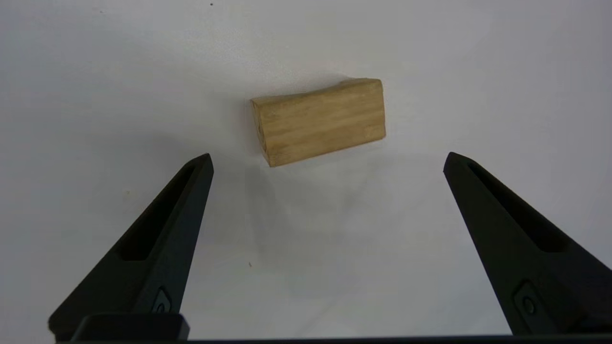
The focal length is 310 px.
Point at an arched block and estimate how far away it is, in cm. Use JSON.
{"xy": [320, 122], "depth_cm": 14.0}
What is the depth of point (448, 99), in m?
0.189
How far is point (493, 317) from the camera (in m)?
0.269
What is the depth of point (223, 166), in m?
0.162
